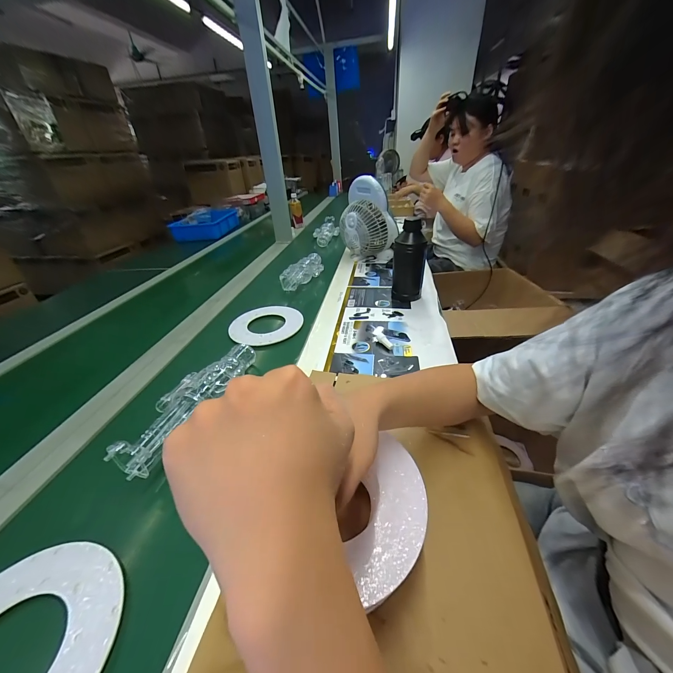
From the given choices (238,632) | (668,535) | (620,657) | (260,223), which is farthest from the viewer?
(260,223)

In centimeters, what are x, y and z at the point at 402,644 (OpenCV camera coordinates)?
(6.1, 28.4, 26.1)

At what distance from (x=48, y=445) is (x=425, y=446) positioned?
612mm

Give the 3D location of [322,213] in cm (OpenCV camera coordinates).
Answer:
(-10.1, -86.7, 200.4)

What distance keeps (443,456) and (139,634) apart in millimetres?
398

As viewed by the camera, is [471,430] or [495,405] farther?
[471,430]

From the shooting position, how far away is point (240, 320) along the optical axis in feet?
2.63

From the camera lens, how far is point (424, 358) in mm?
623

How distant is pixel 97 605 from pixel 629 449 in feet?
1.73

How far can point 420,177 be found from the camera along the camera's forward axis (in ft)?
4.77

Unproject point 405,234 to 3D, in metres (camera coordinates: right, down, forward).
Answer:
(0.180, -0.265, 0.739)

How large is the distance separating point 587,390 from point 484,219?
1.13 meters

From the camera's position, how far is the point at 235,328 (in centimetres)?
76.6

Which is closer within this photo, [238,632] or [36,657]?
[238,632]

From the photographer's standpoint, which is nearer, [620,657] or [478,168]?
[620,657]

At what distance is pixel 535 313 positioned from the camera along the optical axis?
971 millimetres

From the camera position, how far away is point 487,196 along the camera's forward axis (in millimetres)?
1164

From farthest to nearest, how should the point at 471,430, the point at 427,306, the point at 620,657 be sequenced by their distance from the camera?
1. the point at 427,306
2. the point at 471,430
3. the point at 620,657

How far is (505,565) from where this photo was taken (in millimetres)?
311

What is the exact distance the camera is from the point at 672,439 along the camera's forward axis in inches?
8.41

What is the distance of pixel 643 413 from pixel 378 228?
949 millimetres

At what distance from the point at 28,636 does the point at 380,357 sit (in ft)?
1.92

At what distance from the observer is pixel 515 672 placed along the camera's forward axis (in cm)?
24.3
